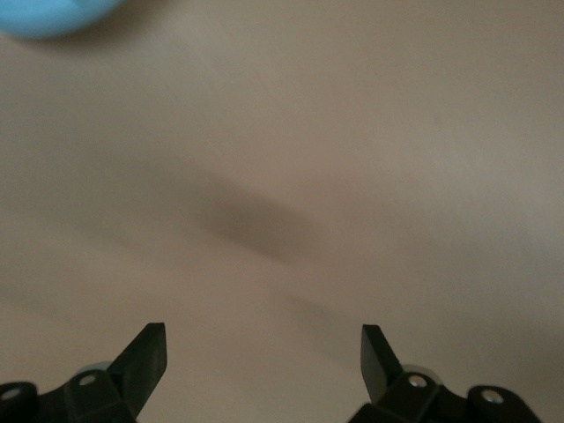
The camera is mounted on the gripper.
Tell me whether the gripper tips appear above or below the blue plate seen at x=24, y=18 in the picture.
Below
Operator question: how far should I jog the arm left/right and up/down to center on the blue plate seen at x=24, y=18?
Left by 13.9 centimeters and up by 17.2 centimeters
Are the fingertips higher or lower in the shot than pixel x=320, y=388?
Higher
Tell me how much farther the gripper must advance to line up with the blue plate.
About 4.5 centimeters
